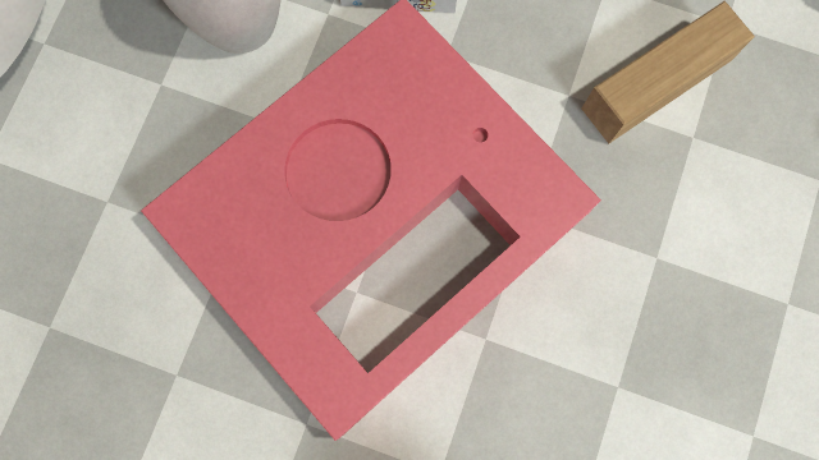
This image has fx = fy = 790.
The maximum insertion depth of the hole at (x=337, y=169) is 5 mm.
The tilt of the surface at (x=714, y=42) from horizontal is 0 degrees.
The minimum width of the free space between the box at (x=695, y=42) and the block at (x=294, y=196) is 28 mm.
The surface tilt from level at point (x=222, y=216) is 0 degrees.
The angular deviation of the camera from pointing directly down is 12 degrees.
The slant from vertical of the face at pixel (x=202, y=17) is 3 degrees.
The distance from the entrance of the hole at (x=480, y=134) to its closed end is 4 mm.
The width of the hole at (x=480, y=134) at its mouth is 6 mm.
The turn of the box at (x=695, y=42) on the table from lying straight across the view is 34 degrees.
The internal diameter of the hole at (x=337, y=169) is 43 mm.
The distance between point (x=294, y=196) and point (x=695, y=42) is 179 mm.
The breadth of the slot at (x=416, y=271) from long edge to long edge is 35 mm.
